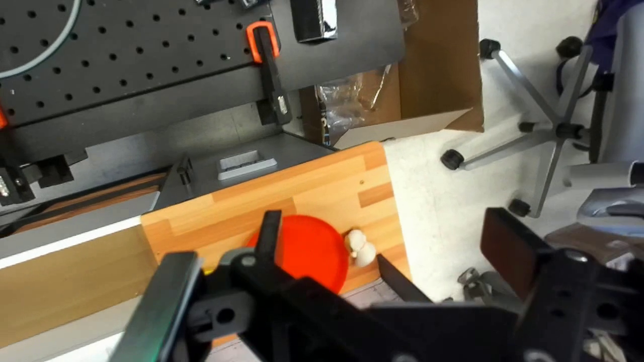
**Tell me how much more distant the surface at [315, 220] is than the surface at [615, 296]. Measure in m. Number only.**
0.493

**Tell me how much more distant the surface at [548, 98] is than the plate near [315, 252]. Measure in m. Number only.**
0.747

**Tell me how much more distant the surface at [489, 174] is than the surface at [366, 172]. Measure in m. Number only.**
0.732

